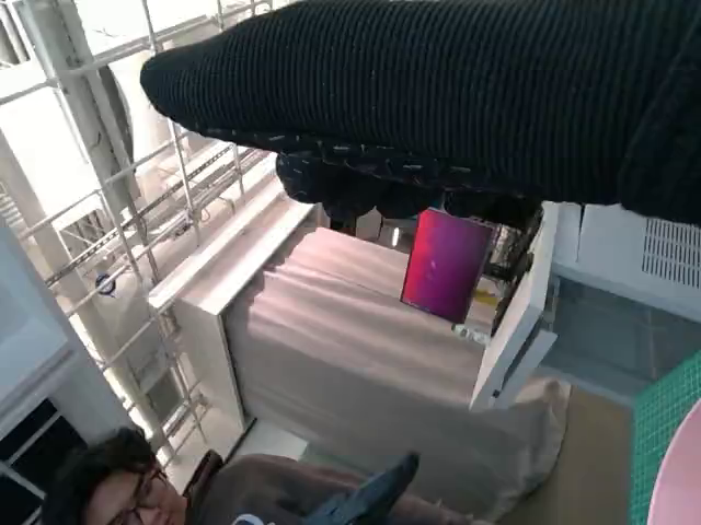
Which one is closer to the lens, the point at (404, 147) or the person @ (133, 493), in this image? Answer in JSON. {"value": "point at (404, 147)"}
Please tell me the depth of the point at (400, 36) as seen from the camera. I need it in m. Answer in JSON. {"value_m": 0.069}
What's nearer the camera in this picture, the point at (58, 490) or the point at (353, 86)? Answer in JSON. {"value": "point at (353, 86)"}
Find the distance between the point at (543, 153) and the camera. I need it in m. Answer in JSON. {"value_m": 0.065}
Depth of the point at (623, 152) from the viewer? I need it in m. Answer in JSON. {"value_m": 0.060}
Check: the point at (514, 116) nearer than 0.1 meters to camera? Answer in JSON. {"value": true}
